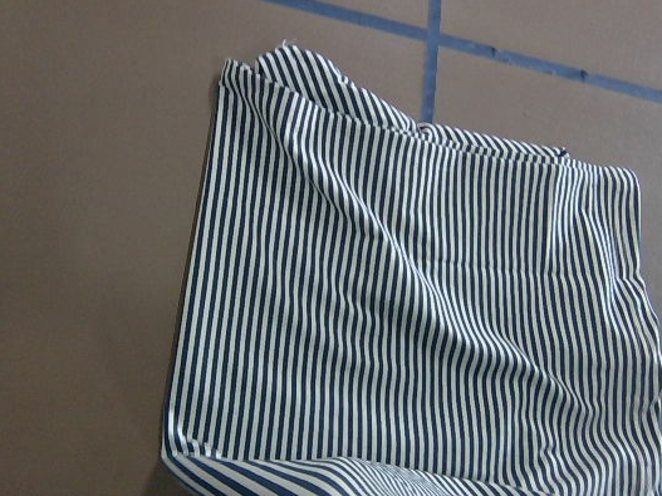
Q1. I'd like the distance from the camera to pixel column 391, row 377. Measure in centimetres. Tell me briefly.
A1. Looks like 37.0cm.

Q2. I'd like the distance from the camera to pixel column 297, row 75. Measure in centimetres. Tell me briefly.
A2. Looks like 37.9cm.

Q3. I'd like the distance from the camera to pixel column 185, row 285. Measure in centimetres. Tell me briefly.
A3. Looks like 35.0cm.

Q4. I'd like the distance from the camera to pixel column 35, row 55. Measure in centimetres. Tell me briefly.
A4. Looks like 34.8cm.

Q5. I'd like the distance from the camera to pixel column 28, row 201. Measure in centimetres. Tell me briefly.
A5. Looks like 33.3cm.

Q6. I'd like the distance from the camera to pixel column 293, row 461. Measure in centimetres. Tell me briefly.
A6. Looks like 32.3cm.

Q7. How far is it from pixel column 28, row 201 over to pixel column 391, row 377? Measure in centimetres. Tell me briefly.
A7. Looks like 24.3cm.

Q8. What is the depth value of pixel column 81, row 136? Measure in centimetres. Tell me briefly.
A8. Close to 34.8cm.

